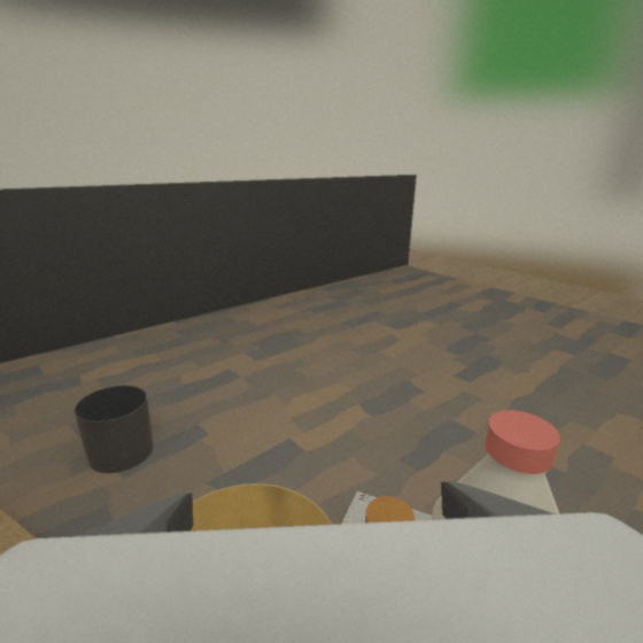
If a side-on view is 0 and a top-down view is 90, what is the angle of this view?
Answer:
22°.
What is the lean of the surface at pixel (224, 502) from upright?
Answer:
2°.
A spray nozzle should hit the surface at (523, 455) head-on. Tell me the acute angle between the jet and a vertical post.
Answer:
90°.
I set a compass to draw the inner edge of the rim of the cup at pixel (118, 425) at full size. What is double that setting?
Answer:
7.0 centimetres.
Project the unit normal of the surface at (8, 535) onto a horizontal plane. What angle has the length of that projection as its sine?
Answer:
0°.
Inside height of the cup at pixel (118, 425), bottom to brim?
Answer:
6.2 centimetres.
